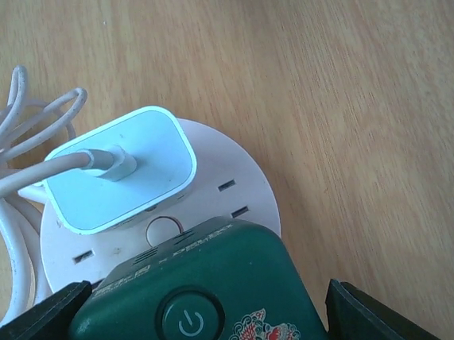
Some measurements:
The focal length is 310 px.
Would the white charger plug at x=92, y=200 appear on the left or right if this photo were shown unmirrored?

Left

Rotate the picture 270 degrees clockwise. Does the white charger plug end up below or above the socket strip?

Below

